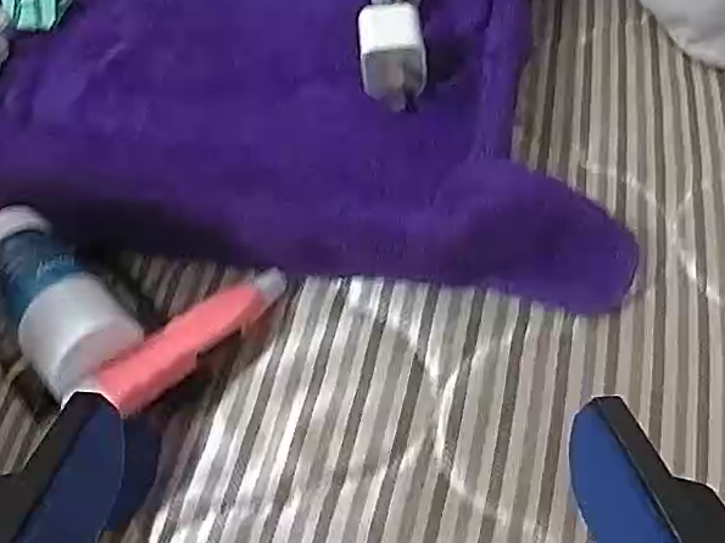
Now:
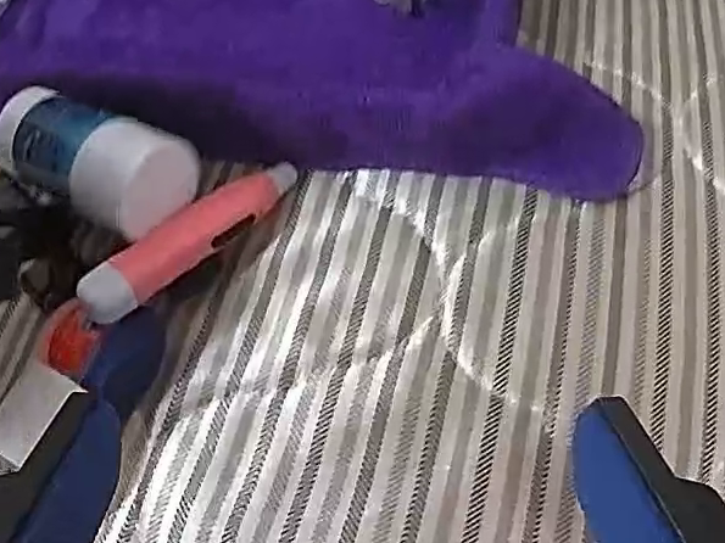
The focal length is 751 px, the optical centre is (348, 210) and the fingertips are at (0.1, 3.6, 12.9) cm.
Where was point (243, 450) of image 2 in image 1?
out of view
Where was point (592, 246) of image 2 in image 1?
[585, 360]
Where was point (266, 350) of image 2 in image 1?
[260, 466]
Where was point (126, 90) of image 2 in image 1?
[114, 184]
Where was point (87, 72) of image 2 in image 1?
[75, 160]
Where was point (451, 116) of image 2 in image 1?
[447, 238]
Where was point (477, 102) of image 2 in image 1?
[473, 223]
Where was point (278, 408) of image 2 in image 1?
[274, 523]
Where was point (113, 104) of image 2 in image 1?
[99, 205]
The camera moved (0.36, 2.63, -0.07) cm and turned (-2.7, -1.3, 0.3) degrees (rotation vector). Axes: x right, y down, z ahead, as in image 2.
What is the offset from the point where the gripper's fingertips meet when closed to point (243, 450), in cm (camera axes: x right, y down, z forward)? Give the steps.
In image 1: out of view, so can't triangulate
Depth by eye ≈ 21.1 cm
Right of the camera ≈ -3.1 cm
Down from the camera ≈ 7.0 cm
Offset = (right, down, depth) - fingertips = (-3.1, 7.0, 21.1) - (0.1, 3.6, 12.9) = (-3.2, 3.4, 8.2) cm
If I closed now, would that point be between the fingertips? no
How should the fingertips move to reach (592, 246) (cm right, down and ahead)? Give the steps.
In image 1: (585, 360)
Lens distortion: too large to triangulate
Depth by eye ≈ 23.4 cm
Right of the camera ≈ 7.9 cm
Down from the camera ≈ 1.2 cm
Offset = (right, down, depth) - fingertips = (7.9, 1.2, 23.4) - (0.1, 3.6, 12.9) = (7.8, -2.4, 10.5) cm
If I closed now, would that point be between the fingertips? no
